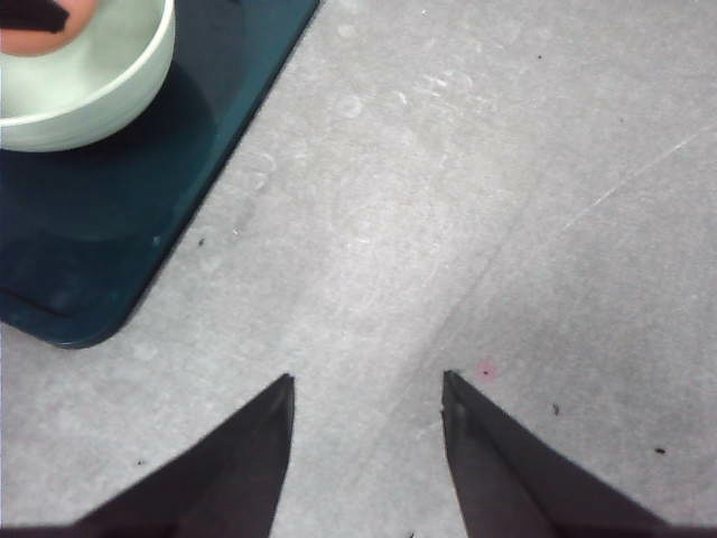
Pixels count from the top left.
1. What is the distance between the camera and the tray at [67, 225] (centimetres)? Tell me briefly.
The distance between the lens and the tray at [67, 225] is 25.3 centimetres.
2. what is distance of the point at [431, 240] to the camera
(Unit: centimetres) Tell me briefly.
The point at [431, 240] appears at a camera distance of 27.3 centimetres.
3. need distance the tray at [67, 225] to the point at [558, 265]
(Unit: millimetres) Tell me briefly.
The tray at [67, 225] and the point at [558, 265] are 254 millimetres apart.
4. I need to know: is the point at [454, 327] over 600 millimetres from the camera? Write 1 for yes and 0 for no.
0
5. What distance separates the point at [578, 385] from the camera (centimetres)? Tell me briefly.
The point at [578, 385] has a depth from the camera of 25.3 centimetres.
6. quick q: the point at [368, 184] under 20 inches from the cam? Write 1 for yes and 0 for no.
1
